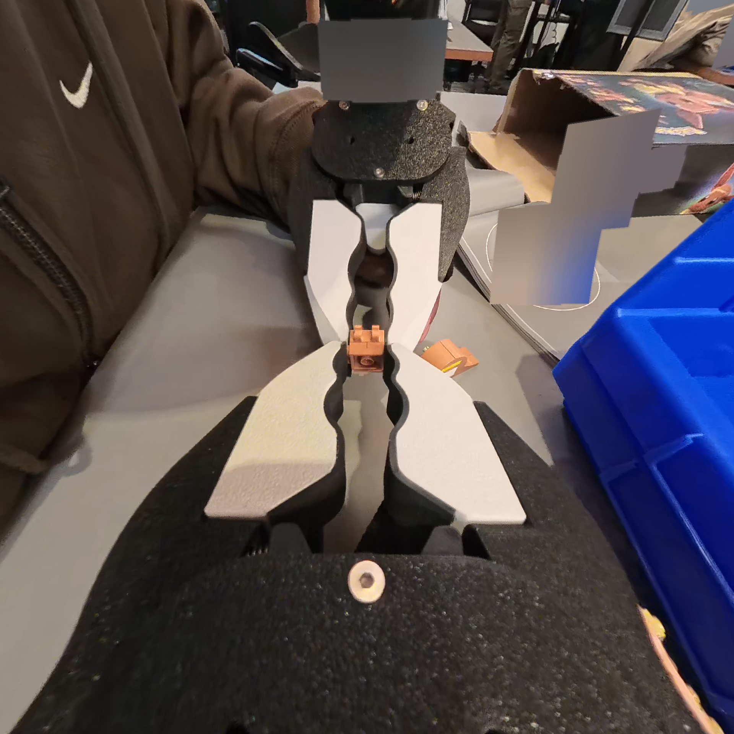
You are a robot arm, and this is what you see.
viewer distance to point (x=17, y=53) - 13 centimetres
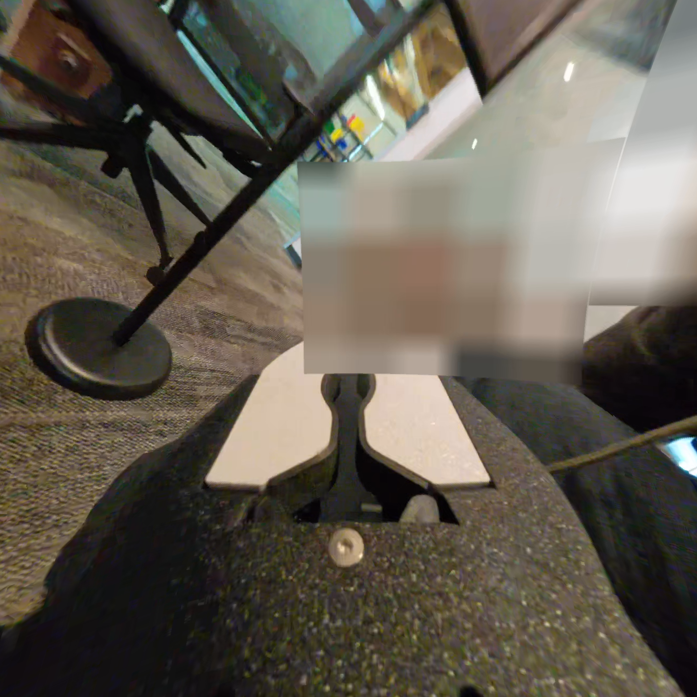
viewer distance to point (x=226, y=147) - 80 centimetres
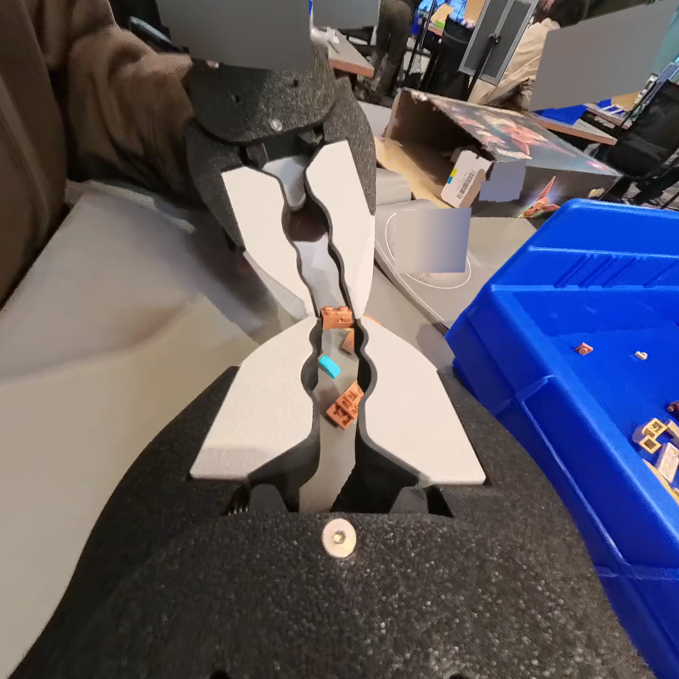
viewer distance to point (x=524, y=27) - 134 centimetres
